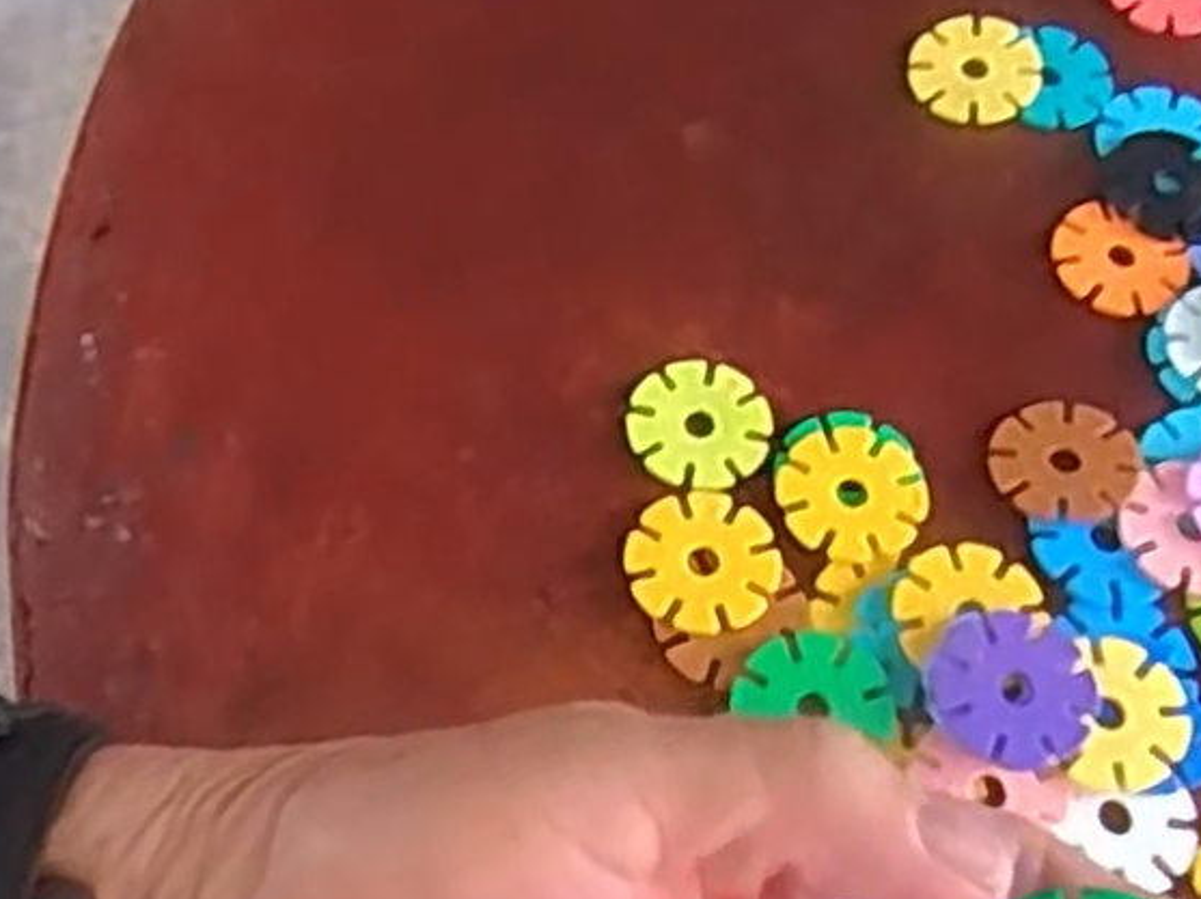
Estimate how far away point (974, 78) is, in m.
0.395
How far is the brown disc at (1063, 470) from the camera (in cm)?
34.4
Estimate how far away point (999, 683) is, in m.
0.311
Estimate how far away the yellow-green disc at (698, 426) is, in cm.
34.5
